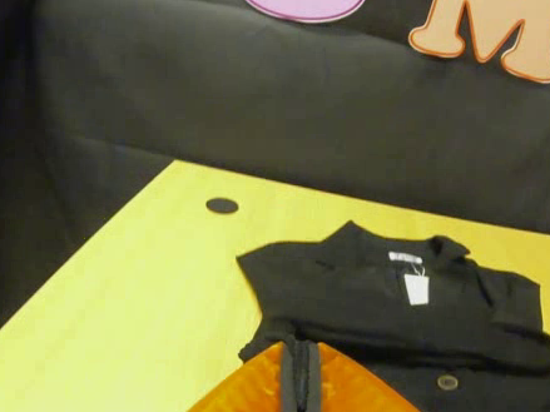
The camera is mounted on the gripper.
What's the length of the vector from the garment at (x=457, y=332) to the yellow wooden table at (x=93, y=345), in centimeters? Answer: 35.4 centimeters.
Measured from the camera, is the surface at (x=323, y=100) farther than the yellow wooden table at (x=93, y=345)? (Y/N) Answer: Y.
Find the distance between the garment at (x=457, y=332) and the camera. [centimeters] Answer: 35.2 centimeters.
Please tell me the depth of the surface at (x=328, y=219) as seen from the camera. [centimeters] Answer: 65.9 centimeters.
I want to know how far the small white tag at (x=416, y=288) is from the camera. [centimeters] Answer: 45.9 centimeters.
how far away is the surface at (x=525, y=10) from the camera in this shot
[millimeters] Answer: 548 millimeters.
